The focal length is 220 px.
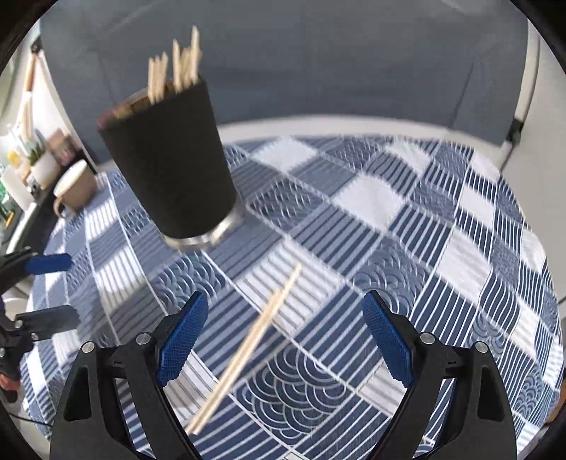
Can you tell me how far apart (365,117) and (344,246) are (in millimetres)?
314

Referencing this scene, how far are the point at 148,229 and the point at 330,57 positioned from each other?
0.401 meters

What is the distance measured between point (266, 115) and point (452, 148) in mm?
380

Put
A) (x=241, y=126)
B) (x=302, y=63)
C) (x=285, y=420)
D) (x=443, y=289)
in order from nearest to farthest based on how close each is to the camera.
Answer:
1. (x=285, y=420)
2. (x=443, y=289)
3. (x=302, y=63)
4. (x=241, y=126)

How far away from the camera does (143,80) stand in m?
0.275

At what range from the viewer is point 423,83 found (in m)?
0.285

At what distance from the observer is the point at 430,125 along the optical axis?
0.363 meters

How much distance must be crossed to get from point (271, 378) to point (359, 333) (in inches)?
3.35

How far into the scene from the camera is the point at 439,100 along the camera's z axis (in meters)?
0.308

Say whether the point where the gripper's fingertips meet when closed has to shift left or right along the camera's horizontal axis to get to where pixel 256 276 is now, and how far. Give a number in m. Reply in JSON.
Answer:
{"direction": "left", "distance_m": 0.026}

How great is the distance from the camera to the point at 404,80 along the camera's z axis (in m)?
0.291

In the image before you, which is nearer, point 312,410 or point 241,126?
point 312,410

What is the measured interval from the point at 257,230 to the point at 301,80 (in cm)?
28.9

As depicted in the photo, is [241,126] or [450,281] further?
[241,126]

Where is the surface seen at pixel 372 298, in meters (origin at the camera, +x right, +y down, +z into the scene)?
(0.047, 0.033, 0.103)

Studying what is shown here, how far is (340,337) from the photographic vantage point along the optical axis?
0.557ft

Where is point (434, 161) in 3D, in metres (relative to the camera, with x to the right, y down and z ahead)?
(0.263, -0.127, 0.294)

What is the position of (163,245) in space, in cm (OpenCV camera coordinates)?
(-14.6, 1.2, 24.0)

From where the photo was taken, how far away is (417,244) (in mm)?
214

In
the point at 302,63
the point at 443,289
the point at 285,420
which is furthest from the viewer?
the point at 302,63

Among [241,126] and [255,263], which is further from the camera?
[241,126]

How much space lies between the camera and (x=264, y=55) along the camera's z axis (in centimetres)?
27.5

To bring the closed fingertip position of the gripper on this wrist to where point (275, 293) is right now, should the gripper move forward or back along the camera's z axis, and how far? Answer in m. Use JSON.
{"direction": "forward", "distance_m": 0.069}

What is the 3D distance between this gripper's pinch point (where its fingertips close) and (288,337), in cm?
6.8

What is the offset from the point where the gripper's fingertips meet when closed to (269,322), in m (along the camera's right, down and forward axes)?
(-0.012, 0.041, 0.053)

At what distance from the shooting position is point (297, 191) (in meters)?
0.274

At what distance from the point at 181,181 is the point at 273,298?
0.133 metres
